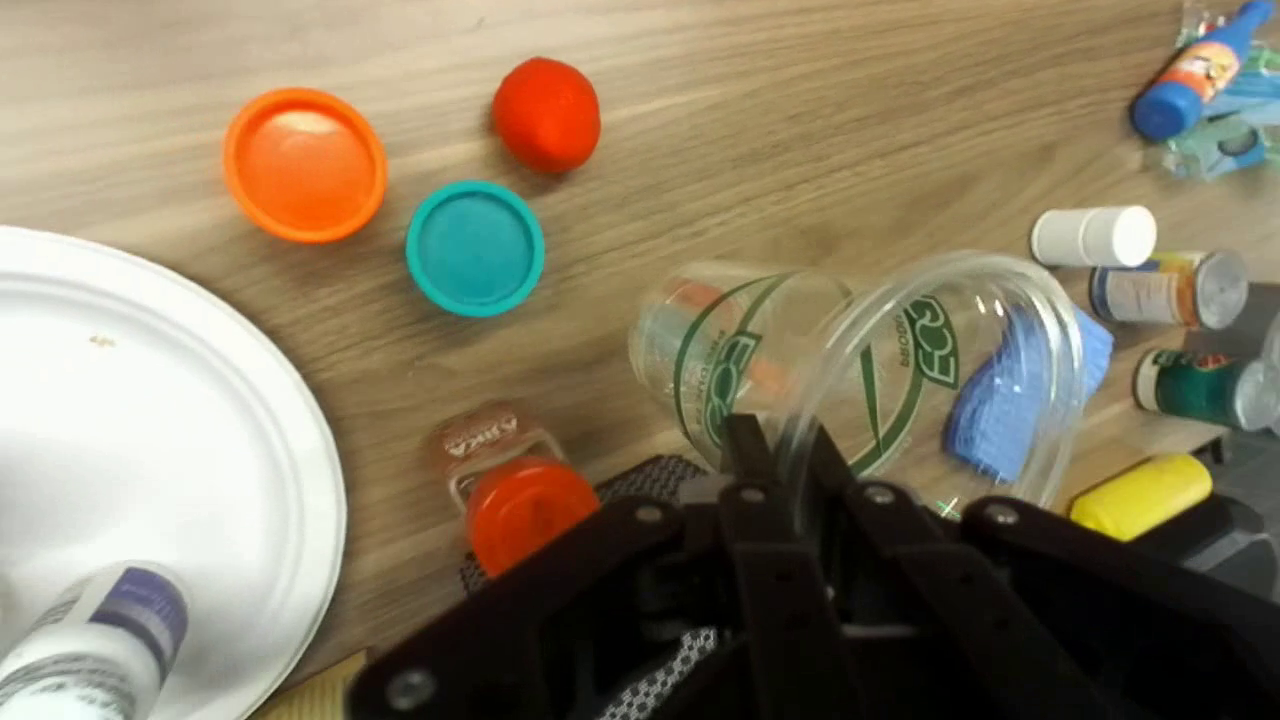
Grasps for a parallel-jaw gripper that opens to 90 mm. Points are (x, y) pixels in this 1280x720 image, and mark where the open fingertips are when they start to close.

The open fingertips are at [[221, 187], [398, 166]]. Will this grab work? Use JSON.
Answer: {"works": true}

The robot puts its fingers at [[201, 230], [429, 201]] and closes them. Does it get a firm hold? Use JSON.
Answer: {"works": false, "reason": "blocked"}

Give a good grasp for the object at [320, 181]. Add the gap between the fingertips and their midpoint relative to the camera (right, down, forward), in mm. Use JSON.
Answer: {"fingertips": [[216, 216], [402, 137]], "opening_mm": 73, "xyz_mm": [-124, -71, 275]}

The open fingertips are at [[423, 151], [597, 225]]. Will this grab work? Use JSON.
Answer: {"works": false, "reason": "slips"}

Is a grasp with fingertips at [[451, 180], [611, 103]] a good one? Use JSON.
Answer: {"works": false, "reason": "blocked"}

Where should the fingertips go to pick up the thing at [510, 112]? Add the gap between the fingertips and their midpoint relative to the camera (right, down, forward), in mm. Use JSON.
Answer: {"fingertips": [[493, 50], [586, 187]], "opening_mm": 67, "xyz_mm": [-43, -104, 314]}

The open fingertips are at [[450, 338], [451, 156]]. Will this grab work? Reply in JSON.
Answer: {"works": true}

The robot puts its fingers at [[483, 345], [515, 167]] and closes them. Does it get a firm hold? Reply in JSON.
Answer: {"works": true}

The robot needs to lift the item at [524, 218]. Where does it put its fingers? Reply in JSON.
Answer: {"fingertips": [[459, 160], [471, 335]]}

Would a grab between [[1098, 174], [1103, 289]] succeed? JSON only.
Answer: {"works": true}

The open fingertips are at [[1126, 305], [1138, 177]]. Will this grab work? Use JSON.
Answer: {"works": false, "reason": "misses"}

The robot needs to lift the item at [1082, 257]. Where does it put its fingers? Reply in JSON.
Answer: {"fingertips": [[1081, 284], [1088, 190]]}

